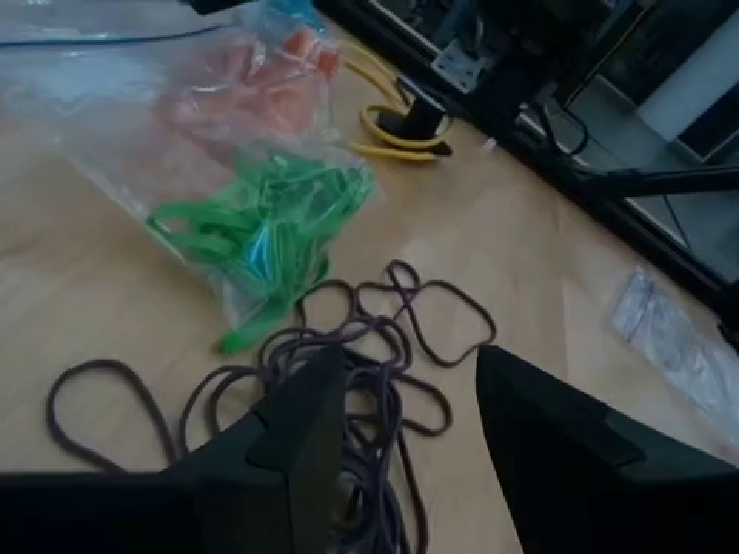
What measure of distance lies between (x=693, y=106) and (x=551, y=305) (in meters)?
5.481

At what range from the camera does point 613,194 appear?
1.764 ft

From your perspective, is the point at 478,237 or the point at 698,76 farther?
the point at 698,76

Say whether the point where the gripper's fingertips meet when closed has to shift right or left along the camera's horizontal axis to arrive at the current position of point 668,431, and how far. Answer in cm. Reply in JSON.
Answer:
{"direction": "right", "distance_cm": 19.3}

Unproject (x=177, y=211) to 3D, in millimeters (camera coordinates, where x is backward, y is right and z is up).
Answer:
(-199, -77, 26)

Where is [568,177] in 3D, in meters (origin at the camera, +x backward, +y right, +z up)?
(-0.539, 0.216, 0.107)

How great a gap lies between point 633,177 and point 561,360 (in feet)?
0.996

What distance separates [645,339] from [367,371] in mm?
299

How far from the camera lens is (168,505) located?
0.115 feet

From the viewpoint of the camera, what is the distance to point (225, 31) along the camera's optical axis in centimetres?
28.6

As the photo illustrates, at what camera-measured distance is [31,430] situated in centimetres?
13.9

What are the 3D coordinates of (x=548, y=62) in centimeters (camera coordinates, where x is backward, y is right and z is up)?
(-48.5, 17.5, 20.9)

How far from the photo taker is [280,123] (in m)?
0.273

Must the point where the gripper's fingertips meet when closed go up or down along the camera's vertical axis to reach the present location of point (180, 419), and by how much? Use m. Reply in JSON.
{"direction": "down", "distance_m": 0.027}

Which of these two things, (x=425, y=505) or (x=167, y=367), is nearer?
(x=167, y=367)

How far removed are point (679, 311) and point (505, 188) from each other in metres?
0.217

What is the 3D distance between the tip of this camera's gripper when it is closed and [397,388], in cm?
12.0

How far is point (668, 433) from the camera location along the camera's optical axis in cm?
33.3

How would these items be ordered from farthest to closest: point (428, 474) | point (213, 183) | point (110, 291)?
point (213, 183) → point (428, 474) → point (110, 291)

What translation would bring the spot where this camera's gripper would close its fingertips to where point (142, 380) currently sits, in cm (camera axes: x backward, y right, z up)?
(-5.5, -8.6, -1.5)

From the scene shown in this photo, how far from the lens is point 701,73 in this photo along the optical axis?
14.895ft

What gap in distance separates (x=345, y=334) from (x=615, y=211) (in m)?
0.434

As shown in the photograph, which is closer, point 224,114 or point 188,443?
point 188,443

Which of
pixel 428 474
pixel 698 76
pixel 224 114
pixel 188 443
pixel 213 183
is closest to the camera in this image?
pixel 188 443

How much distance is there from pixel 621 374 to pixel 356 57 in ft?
1.186

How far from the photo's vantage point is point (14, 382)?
5.68 inches

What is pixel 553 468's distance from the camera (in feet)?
0.236
